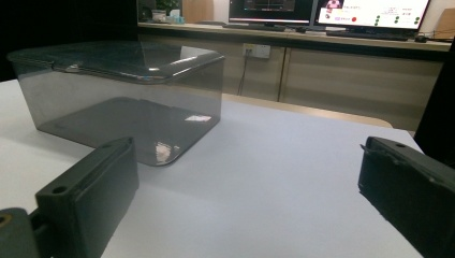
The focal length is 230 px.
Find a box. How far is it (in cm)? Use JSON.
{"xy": [123, 97], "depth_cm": 23.5}
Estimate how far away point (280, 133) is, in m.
0.348
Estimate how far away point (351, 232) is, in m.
0.194
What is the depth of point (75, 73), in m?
0.245
